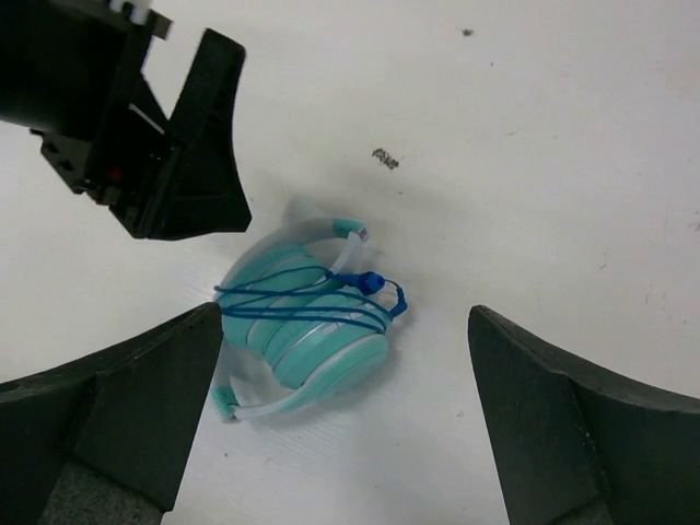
Operator: Find the headphones. Give the pixel, then the depth in centimeters.
Robot: x=312, y=328, 27.5 cm
Operator: Estimate how far from the lens the surface at x=652, y=125 is.
Robot: ~37.2 cm
